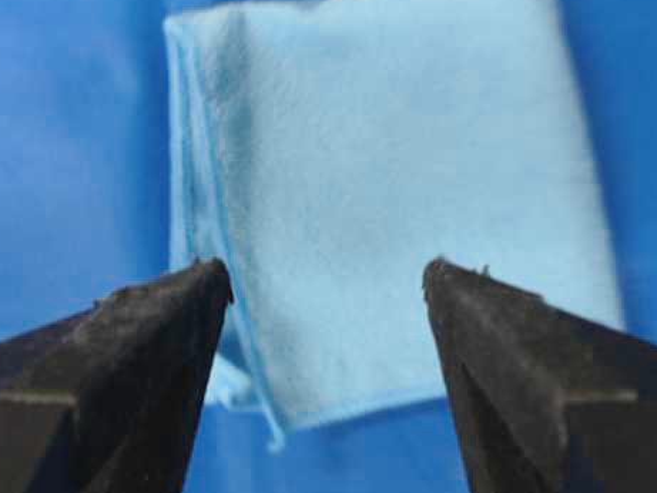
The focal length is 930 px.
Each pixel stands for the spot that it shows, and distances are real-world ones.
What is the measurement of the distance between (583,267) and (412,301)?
0.196 feet

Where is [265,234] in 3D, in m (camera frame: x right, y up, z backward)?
(-0.022, 0.004, -0.323)

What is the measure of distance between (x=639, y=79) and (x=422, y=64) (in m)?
0.082

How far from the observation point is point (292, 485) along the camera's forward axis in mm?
313

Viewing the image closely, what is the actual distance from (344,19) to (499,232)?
0.319 feet

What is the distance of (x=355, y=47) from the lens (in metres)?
0.337

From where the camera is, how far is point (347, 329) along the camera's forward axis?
0.317 meters

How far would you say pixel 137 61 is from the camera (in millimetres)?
353

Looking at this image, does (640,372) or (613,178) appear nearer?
(640,372)

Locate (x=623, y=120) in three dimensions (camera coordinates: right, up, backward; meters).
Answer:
(0.108, 0.046, -0.339)

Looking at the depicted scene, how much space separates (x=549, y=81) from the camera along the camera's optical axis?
0.332 m

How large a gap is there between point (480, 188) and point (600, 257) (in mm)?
47

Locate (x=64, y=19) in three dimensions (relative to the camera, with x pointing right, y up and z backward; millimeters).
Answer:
(-102, 88, -358)

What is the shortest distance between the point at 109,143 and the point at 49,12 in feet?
0.198

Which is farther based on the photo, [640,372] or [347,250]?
[347,250]

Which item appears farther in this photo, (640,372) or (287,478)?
(287,478)

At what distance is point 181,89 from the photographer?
0.339m

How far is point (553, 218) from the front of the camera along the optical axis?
321 millimetres

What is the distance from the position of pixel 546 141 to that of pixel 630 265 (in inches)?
2.08

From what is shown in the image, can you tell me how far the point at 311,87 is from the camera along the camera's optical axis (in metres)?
0.333

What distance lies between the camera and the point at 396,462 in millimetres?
314
